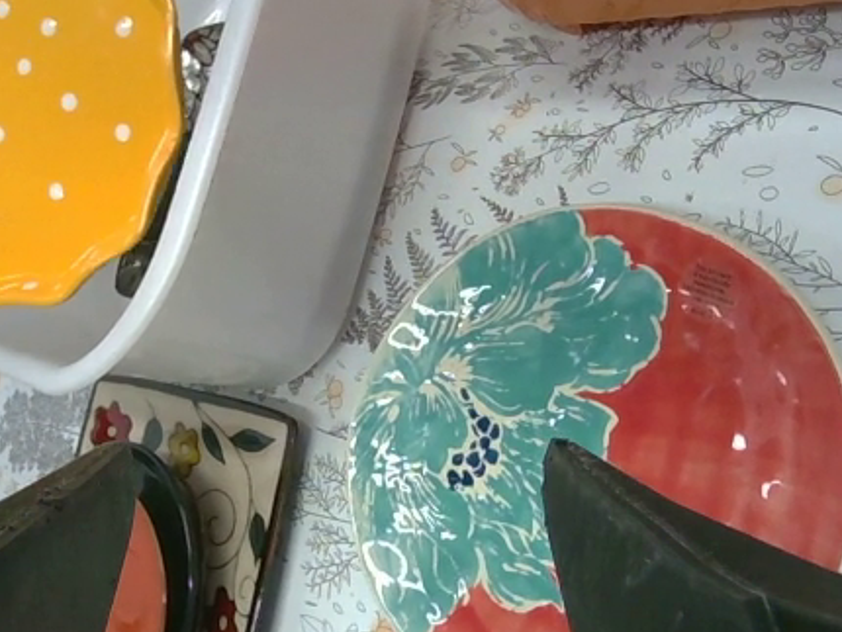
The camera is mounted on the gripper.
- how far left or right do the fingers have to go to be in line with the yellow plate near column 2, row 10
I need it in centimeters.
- left by 15.8 cm
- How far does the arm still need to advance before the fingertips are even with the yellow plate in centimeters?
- 26.8 cm
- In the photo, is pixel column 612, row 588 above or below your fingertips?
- below
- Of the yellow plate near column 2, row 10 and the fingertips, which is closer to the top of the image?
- the yellow plate near column 2, row 10
